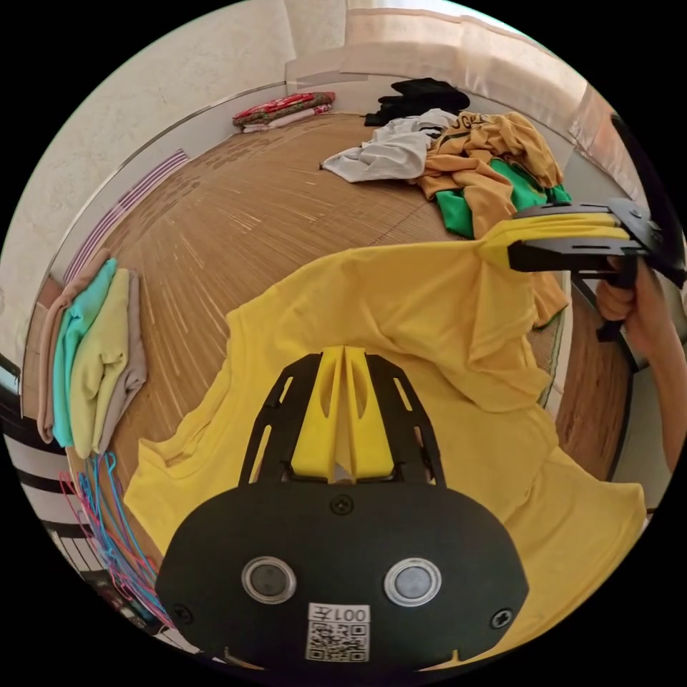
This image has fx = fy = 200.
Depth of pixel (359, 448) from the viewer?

2.6 inches

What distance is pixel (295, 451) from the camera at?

2.6 inches

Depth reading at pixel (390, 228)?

10.5 inches

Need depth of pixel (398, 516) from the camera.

1.7 inches

